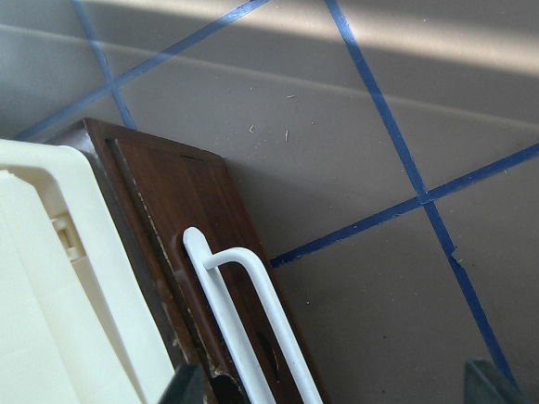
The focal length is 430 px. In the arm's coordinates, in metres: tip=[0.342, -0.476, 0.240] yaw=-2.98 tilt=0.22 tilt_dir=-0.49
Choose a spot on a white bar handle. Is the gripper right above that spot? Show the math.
White bar handle: at (205, 262)
Spot straight below the gripper: (360, 284)
Error right in the picture ≈ -0.082 m
Error up in the picture ≈ 0.035 m
Picture right, in the arm's axes = (cos(yaw), sin(yaw)) = (cos(-2.98), sin(-2.98)) = (-0.987, -0.161)
Picture up, in the arm's axes = (-sin(yaw), cos(yaw)) = (0.161, -0.987)
Move = error right × picture right + error up × picture up = -0.082 × (-0.987, -0.161) + 0.035 × (0.161, -0.987) = (0.087, -0.021) m
New position = tip + move = (0.342, -0.476) + (0.087, -0.021) = (0.429, -0.497) m
Distance to move = √(0.087² + (-0.021)²) = 0.089 m
Lined up (within 0.02 m)? 0.089 ≥ 0.02, so no
